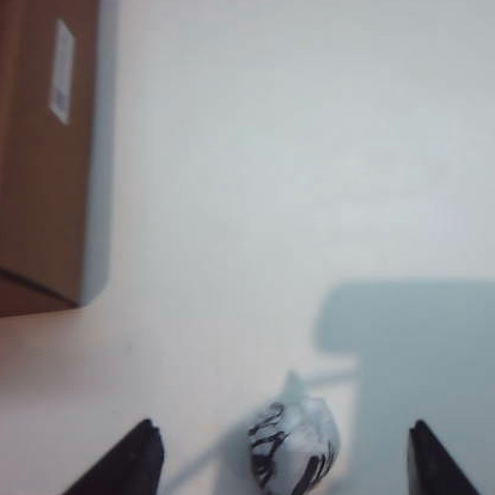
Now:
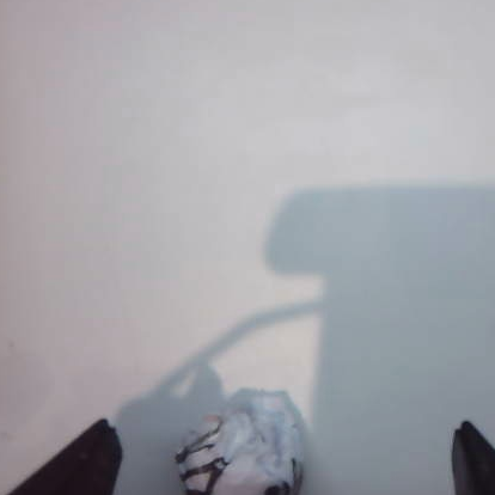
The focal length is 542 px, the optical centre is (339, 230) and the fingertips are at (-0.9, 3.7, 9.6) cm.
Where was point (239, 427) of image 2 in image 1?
[294, 414]
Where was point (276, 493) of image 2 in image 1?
[316, 463]
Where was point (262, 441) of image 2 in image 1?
[309, 425]
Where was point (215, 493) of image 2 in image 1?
[275, 456]
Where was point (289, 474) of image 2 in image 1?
[326, 450]
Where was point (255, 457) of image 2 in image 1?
[305, 433]
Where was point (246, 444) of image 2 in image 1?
[299, 425]
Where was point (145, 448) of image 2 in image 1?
[229, 427]
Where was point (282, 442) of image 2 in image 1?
[322, 429]
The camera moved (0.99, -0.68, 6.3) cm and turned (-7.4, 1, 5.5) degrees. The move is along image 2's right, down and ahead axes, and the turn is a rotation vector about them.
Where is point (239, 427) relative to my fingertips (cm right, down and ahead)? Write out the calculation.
Same point in image 1: (294, 414)
Lens distortion: small
Without the rotation = (294, 414) rotated by (7.4, -1, -5.5) degrees = (300, 343)
Parallax in y = 343 - 427 = -84 px
Pixels from centre = 343 - 230 = 113 px
Depth = (focal length * move down - pixels from centre * move ahead) / parallax = (542 * (-0.68) - 113 * 6.3) / (-84) = (-368.56 - 711.9) / (-84) = -1080.46 / (-84) = 12.9 cm
Right of the camera = (x - centre x) * depth / focal length = (239 - 339) * 12.9 / 542 = -2.4 cm
Down from the camera = (y - centre y) * depth / focal length = (427 - 230) * 12.9 / 542 = 4.7 cm
Offset = (right, down, depth) - fingertips = (-2.4, 4.7, 12.9) - (-0.9, 3.7, 9.6) = (-1.5, 1.0, 3.3) cm
Would the fingertips close on that exact spot? no
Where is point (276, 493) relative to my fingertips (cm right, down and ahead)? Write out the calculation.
Same point in image 1: (316, 463)
Lens distortion: small
Without the rotation = (316, 463) rotated by (7.4, -1, -5.5) degrees = (326, 386)
Parallax in y = 386 - 493 = -107 px
Pixels from centre = 386 - 230 = 156 px
Depth = (focal length * move down - pixels from centre * move ahead) / parallax = (542 * (-0.68) - 156 * 6.3) / (-107) = (-368.56 - 982.8) / (-107) = -1351.36 / (-107) = 12.6 cm
Right of the camera = (x - centre x) * depth / focal length = (276 - 339) * 12.6 / 542 = -1.5 cm
Down from the camera = (y - centre y) * depth / focal length = (493 - 230) * 12.6 / 542 = 6.1 cm
Offset = (right, down, depth) - fingertips = (-1.5, 6.1, 12.6) - (-0.9, 3.7, 9.6) = (-0.6, 2.4, 3.0) cm
Would the fingertips close on that exact spot? no
